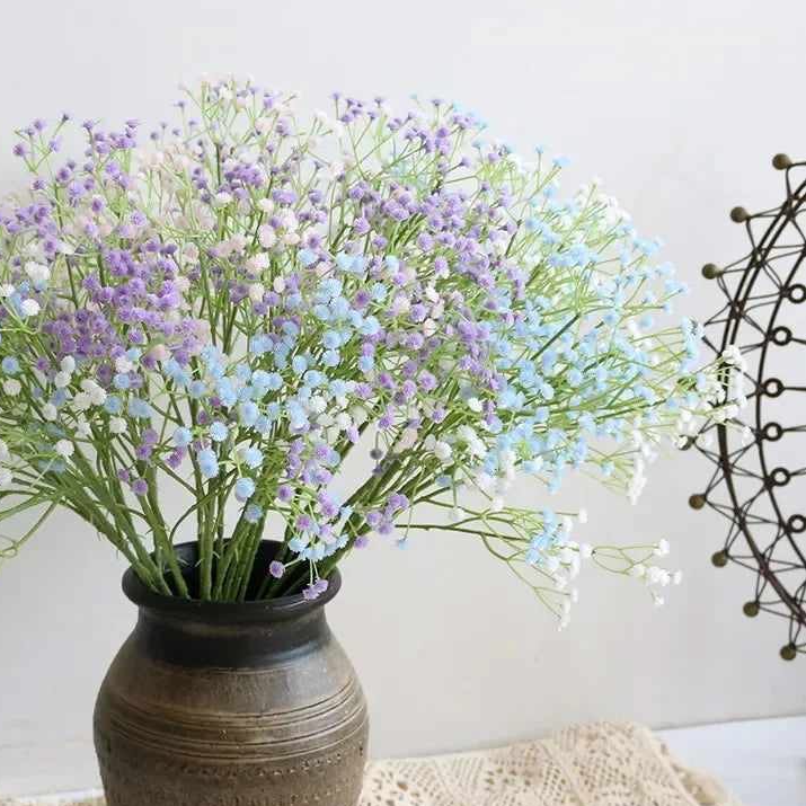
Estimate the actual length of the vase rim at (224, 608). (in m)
0.11 meters
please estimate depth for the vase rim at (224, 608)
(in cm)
108 centimeters
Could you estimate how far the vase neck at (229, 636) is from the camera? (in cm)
109 centimeters
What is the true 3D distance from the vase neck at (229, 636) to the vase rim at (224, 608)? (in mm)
20 millimeters
